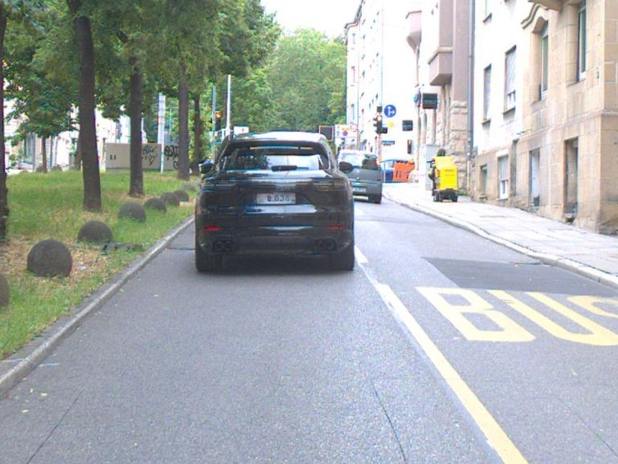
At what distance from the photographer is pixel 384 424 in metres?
7.29

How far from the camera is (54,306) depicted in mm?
11105

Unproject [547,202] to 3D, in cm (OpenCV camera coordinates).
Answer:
(581, -69, 3155)

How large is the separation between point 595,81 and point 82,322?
1820 centimetres

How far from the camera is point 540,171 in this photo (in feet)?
111

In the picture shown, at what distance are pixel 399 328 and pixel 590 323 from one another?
6.45 ft

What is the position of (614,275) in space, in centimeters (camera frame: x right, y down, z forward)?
(382, 51, 1629)

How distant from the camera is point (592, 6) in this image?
27.4 meters

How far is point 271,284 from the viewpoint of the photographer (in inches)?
574

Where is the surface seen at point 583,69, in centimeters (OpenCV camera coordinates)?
(628, -354, 2957)

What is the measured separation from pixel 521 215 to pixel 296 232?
57.8 feet

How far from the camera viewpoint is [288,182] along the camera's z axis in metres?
15.1

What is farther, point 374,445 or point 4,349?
point 4,349

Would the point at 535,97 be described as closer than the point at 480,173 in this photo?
Yes

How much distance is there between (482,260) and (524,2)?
57.7 feet

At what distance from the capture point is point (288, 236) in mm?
15148

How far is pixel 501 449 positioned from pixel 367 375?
7.78ft

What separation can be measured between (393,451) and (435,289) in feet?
26.0

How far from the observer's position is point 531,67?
34026 millimetres

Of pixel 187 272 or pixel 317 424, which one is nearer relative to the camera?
pixel 317 424

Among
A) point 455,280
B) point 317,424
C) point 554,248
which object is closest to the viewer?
point 317,424

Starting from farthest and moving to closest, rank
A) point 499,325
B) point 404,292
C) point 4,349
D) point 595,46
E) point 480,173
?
point 480,173
point 595,46
point 404,292
point 499,325
point 4,349

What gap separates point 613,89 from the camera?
2629cm
